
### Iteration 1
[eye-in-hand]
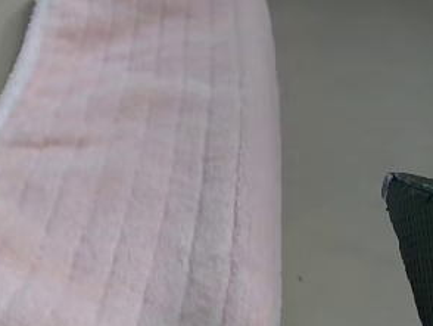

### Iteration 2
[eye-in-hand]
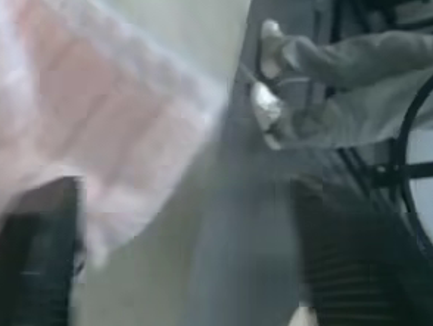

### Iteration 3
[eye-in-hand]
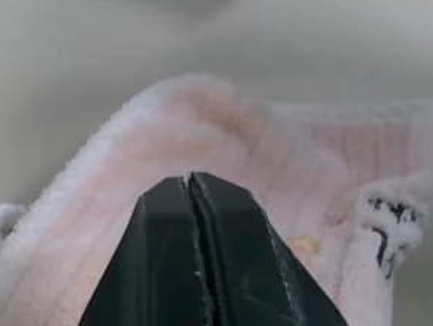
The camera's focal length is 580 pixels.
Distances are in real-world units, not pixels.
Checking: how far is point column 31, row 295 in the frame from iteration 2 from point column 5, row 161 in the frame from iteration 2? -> About 2.2 in.
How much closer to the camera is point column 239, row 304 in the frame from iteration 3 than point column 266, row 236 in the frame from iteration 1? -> 4.7 in.
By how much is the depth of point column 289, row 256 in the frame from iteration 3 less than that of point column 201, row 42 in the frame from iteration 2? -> 8.3 in.
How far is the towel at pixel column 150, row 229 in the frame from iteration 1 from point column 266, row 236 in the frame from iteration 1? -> About 1.4 in.
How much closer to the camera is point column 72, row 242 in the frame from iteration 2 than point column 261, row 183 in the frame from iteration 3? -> 5.6 in.
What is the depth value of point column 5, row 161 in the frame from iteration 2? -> About 4.5 in.
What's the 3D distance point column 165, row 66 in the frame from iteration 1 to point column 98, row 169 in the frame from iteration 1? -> About 2.8 in.
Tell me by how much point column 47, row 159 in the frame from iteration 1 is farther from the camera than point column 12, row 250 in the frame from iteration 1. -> About 1.2 in.
